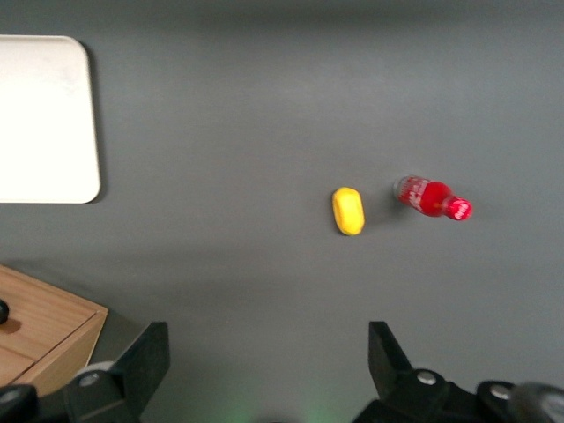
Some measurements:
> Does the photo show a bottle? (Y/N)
Y
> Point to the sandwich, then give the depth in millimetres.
I can't tell, because I don't see any sandwich.
